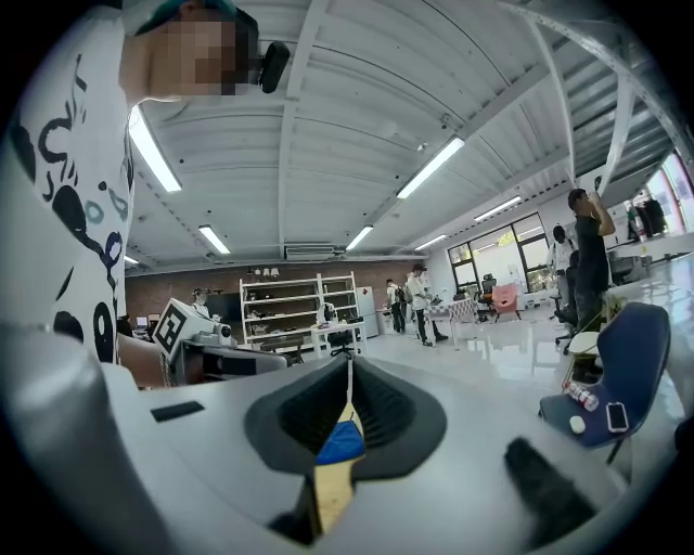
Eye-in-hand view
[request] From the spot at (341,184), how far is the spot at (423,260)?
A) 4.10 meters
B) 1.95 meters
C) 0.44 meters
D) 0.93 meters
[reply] A)
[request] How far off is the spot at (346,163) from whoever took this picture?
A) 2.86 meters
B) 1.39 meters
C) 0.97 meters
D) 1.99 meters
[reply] D)
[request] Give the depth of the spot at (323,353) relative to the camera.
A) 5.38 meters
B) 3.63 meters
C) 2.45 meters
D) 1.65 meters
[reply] B)
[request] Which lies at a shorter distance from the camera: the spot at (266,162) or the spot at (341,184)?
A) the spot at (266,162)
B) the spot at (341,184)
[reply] A)
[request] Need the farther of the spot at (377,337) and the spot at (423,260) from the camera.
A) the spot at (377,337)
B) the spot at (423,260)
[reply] B)
